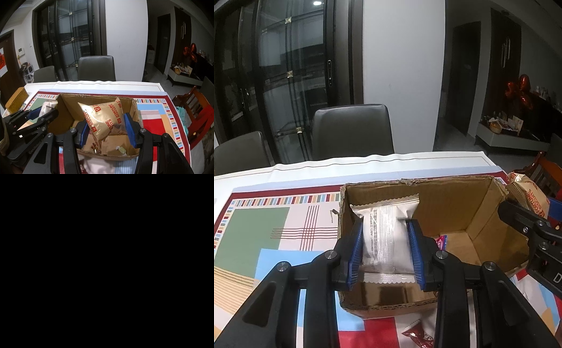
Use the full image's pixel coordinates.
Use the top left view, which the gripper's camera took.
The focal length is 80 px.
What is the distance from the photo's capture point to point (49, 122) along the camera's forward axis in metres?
0.108

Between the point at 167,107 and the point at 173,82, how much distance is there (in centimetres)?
194.0

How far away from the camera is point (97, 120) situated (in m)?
0.087

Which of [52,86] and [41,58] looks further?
[41,58]

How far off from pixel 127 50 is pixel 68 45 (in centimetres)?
99.6

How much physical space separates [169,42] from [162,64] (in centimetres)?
82.2

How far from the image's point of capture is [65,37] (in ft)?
3.491

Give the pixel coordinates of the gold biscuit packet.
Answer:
(105,119)

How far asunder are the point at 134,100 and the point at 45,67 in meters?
0.900

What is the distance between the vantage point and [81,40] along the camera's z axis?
1109mm

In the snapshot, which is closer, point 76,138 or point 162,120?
point 76,138

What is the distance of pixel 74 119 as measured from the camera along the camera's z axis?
1.035 ft

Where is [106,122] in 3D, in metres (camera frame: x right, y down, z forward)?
(-0.002, 0.034, 0.089)

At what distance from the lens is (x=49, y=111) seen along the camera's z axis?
12.5cm

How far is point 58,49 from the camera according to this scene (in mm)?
1179

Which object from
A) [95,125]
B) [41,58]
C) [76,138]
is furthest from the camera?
[41,58]

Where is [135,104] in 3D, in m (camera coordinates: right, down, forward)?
(0.068, 0.030, 0.195)

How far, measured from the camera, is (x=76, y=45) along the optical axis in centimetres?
116.5
